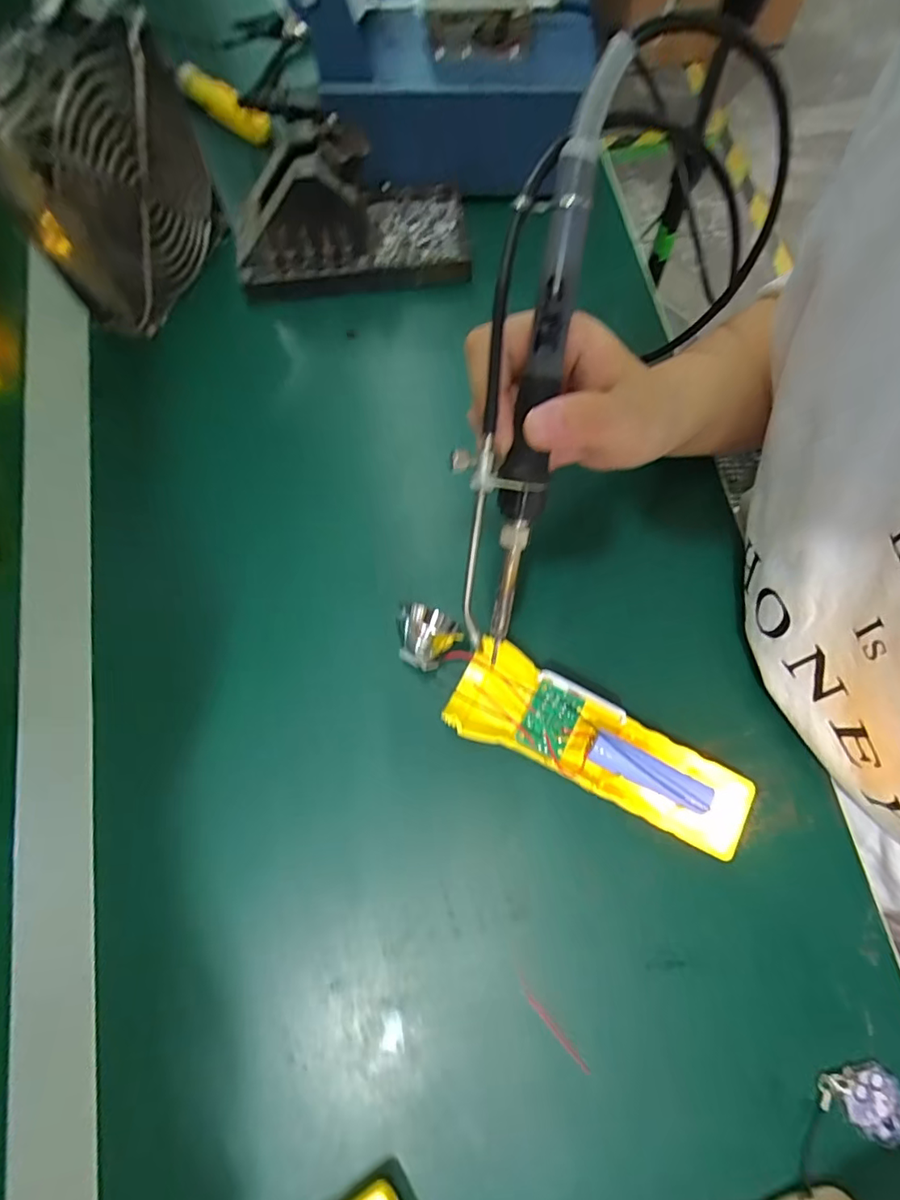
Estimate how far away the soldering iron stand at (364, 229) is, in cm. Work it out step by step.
Edges: (236, 236), (467, 236)
Real size ≈ 15.6 cm
Size in the image = 467 - 236 = 231 px
Focal length ≈ 530 px
Depth = focal length * real size / size in the image = 530 * 15.6 / 231 = 35.8 cm
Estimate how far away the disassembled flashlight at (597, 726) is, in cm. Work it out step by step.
Edges: (401, 648), (749, 816)
Real size ≈ 20.6 cm
Size in the image = sqrt((749 - 401)^2 + (816 - 648)^2) = 386 px
Depth = focal length * real size / size in the image = 530 * 20.6 / 386 = 28.3 cm
